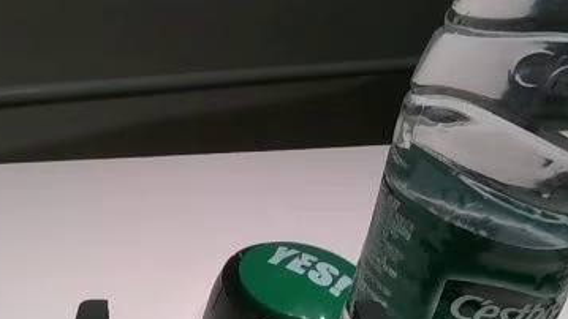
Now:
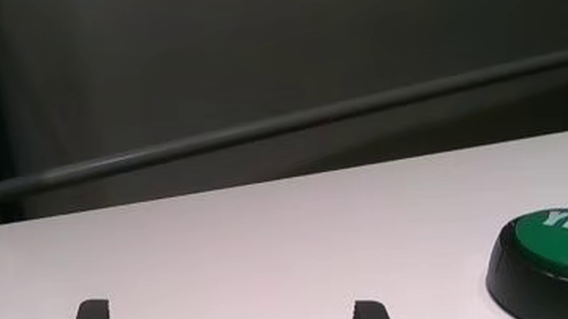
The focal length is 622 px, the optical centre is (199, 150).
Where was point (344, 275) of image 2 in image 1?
[53, 294]
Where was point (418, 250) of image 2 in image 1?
[144, 269]
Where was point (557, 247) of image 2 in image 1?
[276, 291]
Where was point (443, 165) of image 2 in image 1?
[197, 171]
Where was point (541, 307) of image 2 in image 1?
out of view
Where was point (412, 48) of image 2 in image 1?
[200, 39]
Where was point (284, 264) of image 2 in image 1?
out of view
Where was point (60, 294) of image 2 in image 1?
out of view
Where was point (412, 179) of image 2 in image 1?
[161, 183]
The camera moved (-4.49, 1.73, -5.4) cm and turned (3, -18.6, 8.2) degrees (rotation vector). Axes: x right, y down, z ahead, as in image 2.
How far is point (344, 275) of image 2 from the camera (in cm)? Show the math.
Same point in image 1: (53, 294)
Lens distortion: small
Corrected for the turn = (53, 294) rotated by (-3, 18.6, -8.2) degrees = (281, 331)
Shift in x = 281 - 344 = -63 px
Pixels from centre = 281 - 199 = 82 px
Depth = (focal length * move right - pixels from centre * move ahead) / shift = (622 * (-4.49) - 82 * (-5.4)) / (-63) = (-2792.78 - (-442.8)) / (-63) = -2349.98 / (-63) = 37.3 cm
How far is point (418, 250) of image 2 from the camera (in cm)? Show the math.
Same point in image 1: (144, 269)
Lens distortion: small
Corrected for the turn = (144, 269) rotated by (-3, 18.6, -8.2) degrees = (370, 299)
Shift in y = 299 - 250 = 49 px
Pixels from centre = 299 - 150 = 149 px
Depth = (focal length * move down - pixels from centre * move ahead) / shift = (622 * 1.73 - 149 * (-5.4)) / 49 = (1076.06 - (-804.6)) / 49 = 1880.66 / 49 = 38.4 cm
